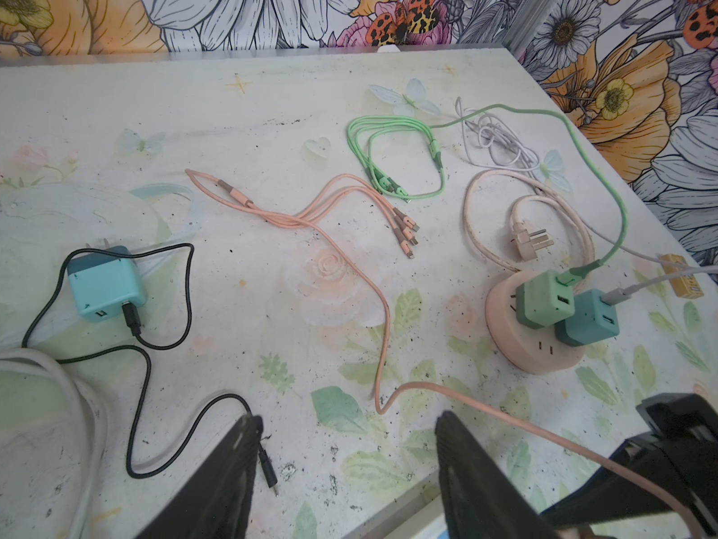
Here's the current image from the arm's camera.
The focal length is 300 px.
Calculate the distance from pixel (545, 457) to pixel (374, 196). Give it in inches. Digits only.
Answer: 11.9
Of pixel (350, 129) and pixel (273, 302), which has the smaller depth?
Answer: pixel (273, 302)
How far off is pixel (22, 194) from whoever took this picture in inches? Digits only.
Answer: 10.3
